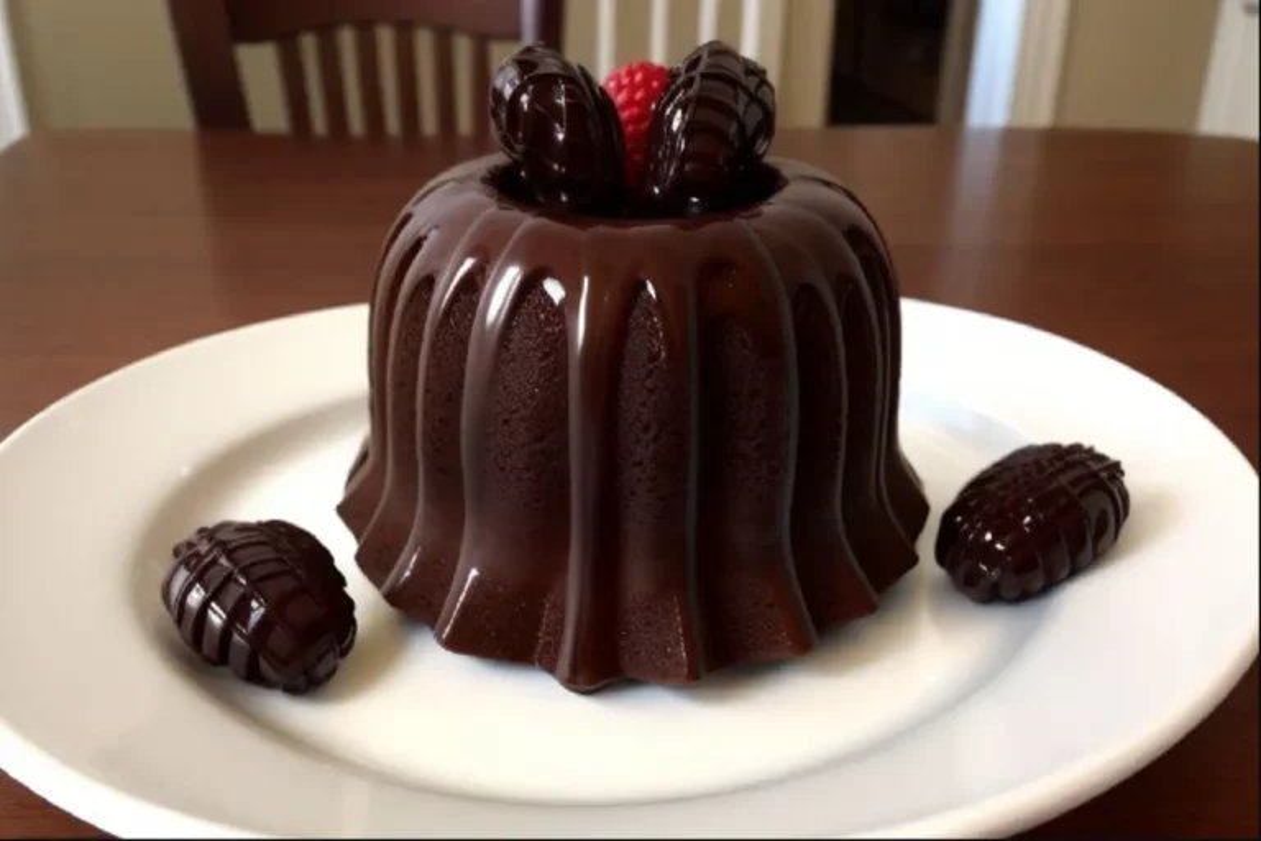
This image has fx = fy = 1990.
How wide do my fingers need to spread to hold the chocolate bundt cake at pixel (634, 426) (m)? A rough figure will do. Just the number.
0.10
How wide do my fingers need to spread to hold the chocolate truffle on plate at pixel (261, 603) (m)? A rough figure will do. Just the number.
0.03
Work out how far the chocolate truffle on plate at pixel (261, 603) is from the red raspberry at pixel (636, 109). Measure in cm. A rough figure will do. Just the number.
12
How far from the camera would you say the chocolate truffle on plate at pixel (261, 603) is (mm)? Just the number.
364
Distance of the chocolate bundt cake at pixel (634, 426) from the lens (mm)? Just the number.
371
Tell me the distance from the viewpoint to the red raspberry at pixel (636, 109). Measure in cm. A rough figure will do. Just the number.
40
